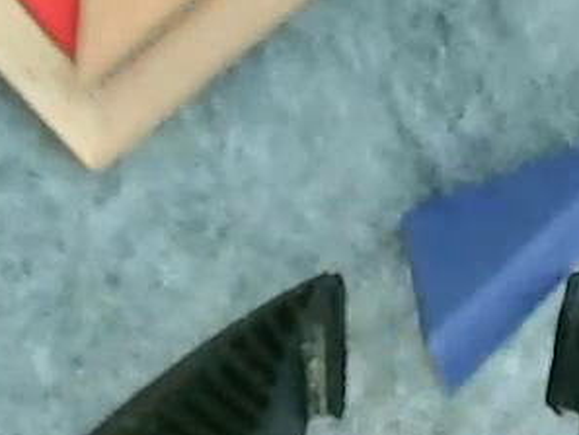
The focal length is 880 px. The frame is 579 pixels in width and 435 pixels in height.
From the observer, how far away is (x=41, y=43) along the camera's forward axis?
5.27 inches

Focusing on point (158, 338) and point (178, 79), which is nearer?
point (178, 79)

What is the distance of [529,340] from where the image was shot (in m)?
0.153

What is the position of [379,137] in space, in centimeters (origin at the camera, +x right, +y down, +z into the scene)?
(1.5, -1.3, 14.4)

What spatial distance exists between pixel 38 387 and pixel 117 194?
3.6 centimetres

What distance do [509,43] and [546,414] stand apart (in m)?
0.067

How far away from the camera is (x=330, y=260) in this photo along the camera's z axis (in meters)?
0.150

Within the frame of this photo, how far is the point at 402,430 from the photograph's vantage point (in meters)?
0.158

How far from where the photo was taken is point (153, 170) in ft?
0.482

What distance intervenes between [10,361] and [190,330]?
2.9cm

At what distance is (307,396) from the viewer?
117mm

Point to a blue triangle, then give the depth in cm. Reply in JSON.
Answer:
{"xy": [523, 235], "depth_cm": 12.7}

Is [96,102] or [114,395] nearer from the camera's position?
[96,102]

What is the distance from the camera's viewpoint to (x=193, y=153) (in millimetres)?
146

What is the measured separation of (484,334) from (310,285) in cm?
2.6

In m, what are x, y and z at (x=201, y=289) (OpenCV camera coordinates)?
(-0.014, 0.012, 0.152)

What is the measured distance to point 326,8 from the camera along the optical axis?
13.9cm
